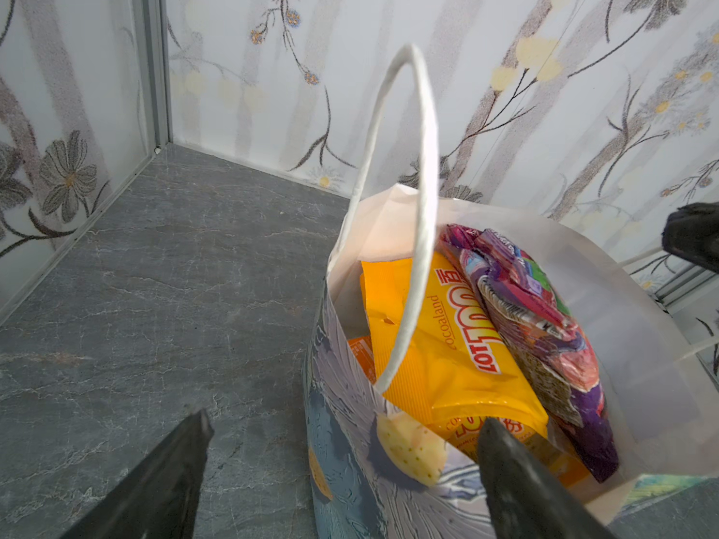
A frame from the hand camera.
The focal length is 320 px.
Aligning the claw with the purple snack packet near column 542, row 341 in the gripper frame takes 0.107 meters right and 0.030 meters down.
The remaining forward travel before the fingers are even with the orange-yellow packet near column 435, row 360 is 0.066 meters.
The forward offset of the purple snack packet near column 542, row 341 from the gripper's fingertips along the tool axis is 0.068 meters.
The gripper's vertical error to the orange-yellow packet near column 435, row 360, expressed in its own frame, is 0.040 meters down.
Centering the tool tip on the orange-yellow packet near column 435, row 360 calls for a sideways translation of 0.051 meters right.
